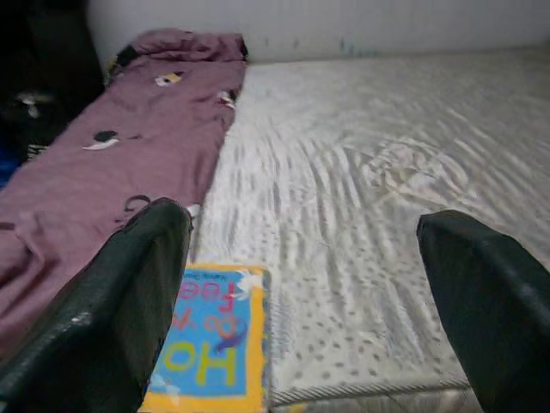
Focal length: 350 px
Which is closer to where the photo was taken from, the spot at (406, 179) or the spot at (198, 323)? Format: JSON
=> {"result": "spot at (198, 323)"}
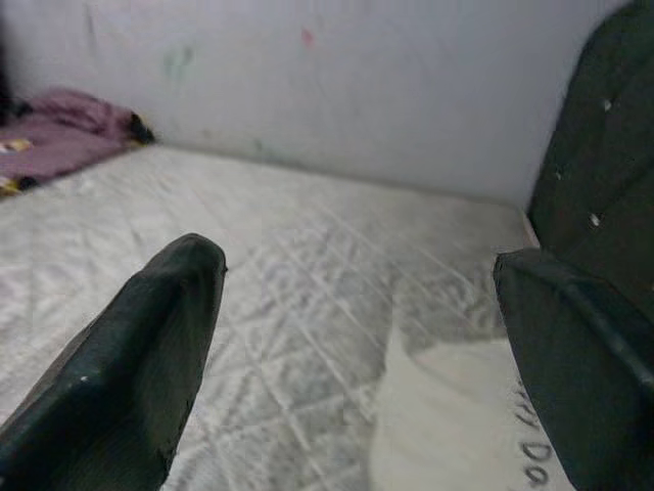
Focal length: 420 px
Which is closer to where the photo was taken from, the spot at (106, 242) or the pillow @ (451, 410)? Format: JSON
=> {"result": "pillow @ (451, 410)"}
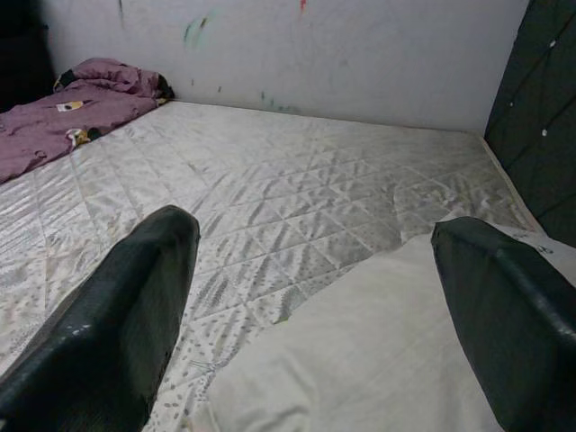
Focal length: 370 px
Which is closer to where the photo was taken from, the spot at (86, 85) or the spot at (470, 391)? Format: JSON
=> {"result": "spot at (470, 391)"}
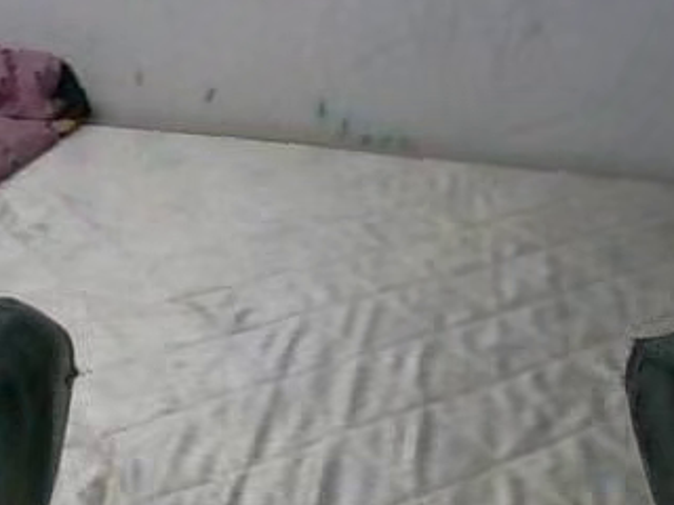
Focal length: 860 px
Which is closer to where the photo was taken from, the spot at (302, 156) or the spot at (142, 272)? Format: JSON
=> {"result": "spot at (142, 272)"}
